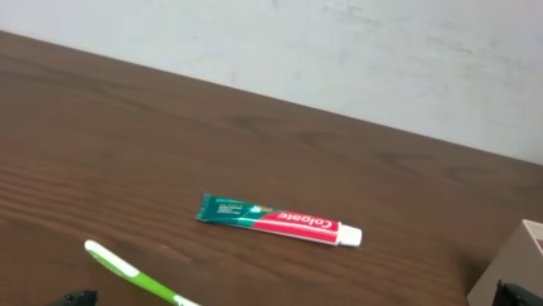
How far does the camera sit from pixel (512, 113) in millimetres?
600 mm
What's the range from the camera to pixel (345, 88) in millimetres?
605 mm
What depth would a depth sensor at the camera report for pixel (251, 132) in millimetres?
515 mm
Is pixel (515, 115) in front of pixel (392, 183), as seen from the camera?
No
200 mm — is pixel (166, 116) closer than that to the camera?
No
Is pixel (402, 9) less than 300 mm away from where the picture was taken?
No
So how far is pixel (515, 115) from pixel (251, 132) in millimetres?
403 mm
